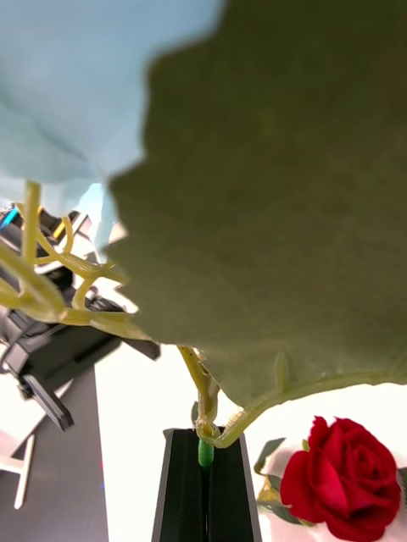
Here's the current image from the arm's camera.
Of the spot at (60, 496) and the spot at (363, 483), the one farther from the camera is the spot at (60, 496).
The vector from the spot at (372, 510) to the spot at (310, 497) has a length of 4.5 centimeters.
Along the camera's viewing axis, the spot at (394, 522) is 26.1 centimeters out.
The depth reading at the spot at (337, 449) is 26.2 centimeters.
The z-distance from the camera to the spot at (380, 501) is 24.2 centimeters.
